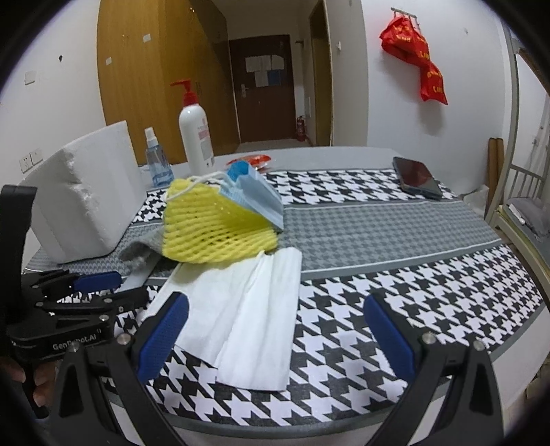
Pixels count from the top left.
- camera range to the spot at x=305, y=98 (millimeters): 2960
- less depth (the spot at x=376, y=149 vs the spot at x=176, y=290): spot at x=176, y=290
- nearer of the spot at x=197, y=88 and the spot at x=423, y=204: spot at x=423, y=204
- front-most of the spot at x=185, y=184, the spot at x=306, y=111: spot at x=185, y=184
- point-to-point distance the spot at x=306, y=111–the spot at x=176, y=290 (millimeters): 3598
